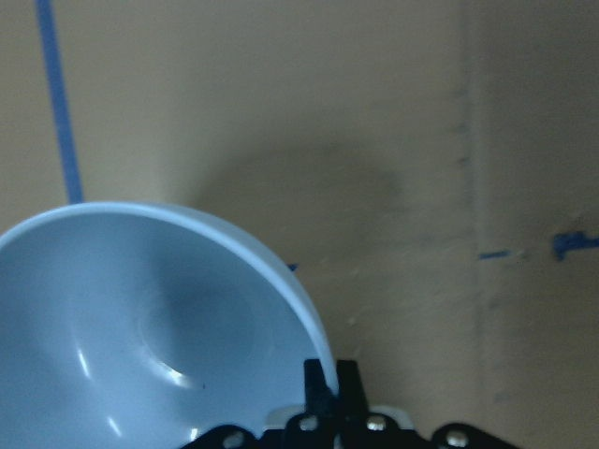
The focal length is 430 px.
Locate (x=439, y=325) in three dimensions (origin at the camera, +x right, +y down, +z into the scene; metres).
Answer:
(0.081, 0.061, 0.260)

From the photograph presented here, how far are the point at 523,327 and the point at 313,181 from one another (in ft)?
0.499

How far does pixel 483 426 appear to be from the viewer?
0.878 ft

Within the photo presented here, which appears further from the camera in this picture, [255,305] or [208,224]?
[255,305]

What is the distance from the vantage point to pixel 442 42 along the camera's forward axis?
9.38 inches

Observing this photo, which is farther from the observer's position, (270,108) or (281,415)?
(270,108)

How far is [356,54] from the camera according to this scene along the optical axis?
0.796ft

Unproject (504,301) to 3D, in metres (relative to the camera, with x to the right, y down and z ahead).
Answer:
(0.118, 0.046, 0.254)

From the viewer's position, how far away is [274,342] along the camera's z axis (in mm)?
180

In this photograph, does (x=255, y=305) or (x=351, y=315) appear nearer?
(x=255, y=305)

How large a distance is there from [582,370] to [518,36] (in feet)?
0.650

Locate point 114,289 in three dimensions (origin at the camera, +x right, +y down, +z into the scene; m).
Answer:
(-0.074, 0.026, 0.170)

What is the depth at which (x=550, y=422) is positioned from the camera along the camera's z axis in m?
0.264

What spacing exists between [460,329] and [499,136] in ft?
0.377

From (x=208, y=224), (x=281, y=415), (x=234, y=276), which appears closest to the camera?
(x=281, y=415)

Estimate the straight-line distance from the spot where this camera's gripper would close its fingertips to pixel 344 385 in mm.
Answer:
25

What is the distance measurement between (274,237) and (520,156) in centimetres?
14.8

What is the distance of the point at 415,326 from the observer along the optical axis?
26.1 centimetres

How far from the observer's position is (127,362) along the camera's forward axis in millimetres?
182

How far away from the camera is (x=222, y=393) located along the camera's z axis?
0.187 metres

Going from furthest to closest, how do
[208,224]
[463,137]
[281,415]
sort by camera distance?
[463,137] → [208,224] → [281,415]

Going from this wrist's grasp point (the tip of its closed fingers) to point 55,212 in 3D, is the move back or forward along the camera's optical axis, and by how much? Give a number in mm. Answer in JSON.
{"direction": "back", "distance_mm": 21}

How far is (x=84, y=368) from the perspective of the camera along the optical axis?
6.74 inches

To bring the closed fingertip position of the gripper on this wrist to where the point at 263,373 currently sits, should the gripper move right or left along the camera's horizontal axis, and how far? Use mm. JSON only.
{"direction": "left", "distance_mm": 29}

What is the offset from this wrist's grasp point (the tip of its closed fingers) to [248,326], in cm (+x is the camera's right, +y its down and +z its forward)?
(-3.5, -1.4, 2.4)

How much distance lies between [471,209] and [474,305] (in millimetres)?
58

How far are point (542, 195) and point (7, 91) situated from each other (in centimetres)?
32.1
